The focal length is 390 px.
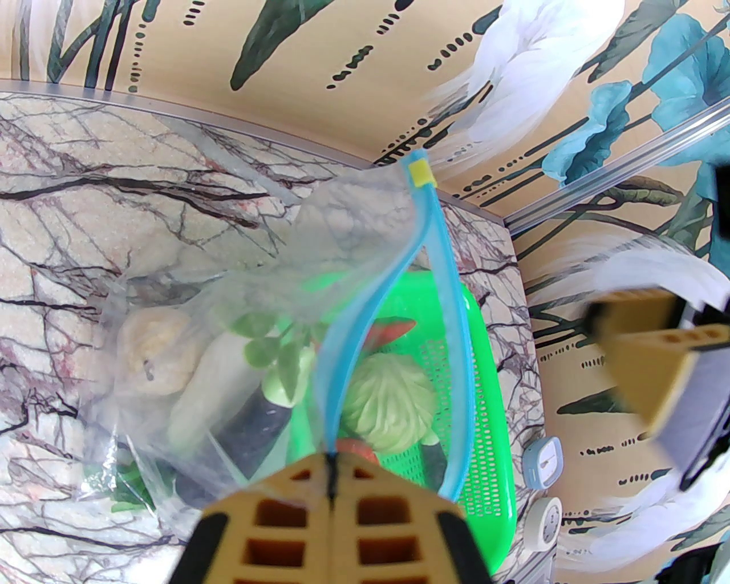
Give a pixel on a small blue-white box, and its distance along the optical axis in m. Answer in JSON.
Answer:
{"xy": [543, 461], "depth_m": 0.534}

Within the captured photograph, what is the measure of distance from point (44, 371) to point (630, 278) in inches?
35.08

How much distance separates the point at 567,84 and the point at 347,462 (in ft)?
1.84

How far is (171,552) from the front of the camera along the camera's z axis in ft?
0.78

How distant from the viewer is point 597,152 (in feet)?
1.81

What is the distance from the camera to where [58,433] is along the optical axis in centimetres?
22.2

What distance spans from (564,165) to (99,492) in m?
0.84

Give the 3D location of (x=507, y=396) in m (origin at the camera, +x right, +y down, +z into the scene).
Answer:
(0.299, 0.196, 0.573)

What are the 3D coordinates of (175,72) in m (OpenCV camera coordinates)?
(-0.177, -0.236, 0.355)

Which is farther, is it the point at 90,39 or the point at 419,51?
the point at 419,51

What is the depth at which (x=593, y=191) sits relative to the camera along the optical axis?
25.07 inches

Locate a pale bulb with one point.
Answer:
[151, 353]

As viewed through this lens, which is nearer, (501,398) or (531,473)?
(501,398)

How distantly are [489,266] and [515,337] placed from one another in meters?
0.14

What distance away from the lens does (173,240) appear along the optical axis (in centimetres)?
34.0

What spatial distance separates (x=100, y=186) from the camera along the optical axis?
1.009 feet

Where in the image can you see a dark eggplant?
(256, 424)

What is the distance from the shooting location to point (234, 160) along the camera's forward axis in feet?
1.34

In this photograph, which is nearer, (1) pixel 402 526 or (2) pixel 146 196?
(1) pixel 402 526

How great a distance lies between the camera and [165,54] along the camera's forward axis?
32.7 cm
